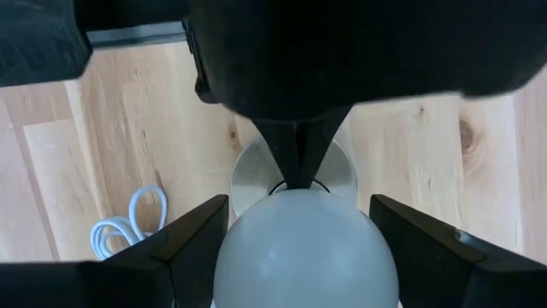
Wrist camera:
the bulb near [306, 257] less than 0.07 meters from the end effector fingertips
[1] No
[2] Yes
[2]
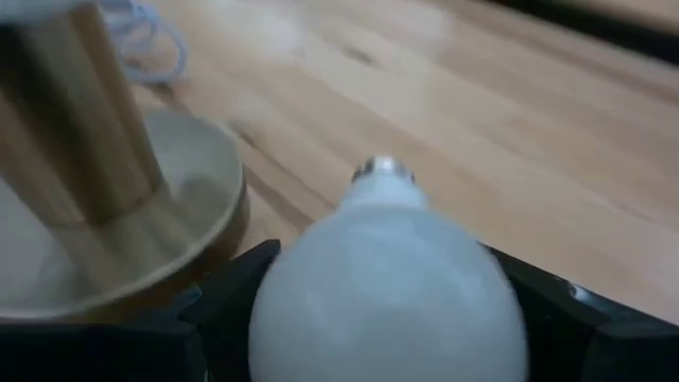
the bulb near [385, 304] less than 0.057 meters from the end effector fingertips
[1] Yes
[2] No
[1]
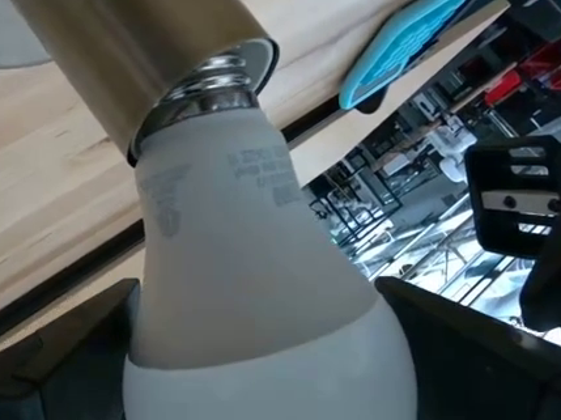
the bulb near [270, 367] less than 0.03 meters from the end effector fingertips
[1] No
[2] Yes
[1]
